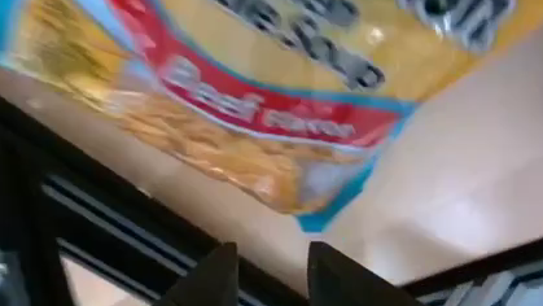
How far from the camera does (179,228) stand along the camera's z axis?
0.239 metres

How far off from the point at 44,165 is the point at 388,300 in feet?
0.622

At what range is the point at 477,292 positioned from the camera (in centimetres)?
22.3

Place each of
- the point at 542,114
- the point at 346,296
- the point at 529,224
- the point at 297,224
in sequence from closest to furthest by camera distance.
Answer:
1. the point at 346,296
2. the point at 542,114
3. the point at 529,224
4. the point at 297,224

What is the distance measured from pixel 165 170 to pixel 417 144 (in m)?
0.123

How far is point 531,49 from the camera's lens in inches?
5.63

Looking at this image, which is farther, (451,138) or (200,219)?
(200,219)

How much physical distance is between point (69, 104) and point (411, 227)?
0.178 m

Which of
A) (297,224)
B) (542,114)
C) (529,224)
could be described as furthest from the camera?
(297,224)

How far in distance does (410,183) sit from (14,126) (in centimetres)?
19.4

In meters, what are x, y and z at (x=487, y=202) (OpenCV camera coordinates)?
(0.093, 0.022, 0.190)

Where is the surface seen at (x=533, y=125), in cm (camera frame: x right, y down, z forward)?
(9.4, -1.0, 16.0)

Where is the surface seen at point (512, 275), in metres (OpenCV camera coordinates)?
(0.119, 0.061, 0.216)

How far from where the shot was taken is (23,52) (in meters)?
0.148

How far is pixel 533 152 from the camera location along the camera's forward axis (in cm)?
16.8

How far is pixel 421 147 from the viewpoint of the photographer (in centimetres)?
17.8

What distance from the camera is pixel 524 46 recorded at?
14.2 centimetres

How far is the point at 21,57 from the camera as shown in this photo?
14.9 cm

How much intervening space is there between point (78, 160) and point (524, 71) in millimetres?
201

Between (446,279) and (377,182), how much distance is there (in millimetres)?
79

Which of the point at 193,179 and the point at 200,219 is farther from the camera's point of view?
the point at 200,219

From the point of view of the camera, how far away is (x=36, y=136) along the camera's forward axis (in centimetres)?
20.7

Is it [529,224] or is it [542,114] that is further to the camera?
[529,224]
